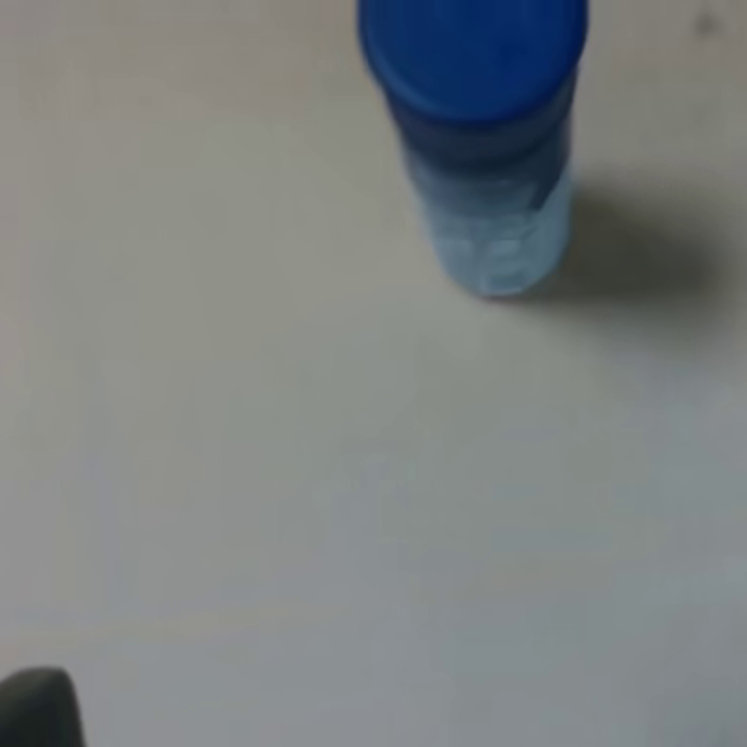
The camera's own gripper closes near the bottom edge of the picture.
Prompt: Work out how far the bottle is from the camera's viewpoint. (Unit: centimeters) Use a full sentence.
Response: The camera is separated from the bottle by 24.0 centimeters.

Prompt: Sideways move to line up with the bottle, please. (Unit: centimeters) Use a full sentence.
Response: Relative to the jaws, the side-to-side position of the bottle is 1.0 centimeters left.

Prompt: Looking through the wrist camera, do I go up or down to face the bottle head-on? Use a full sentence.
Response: For the fingers to point right at the bottle, the wrist-cam view says move up.

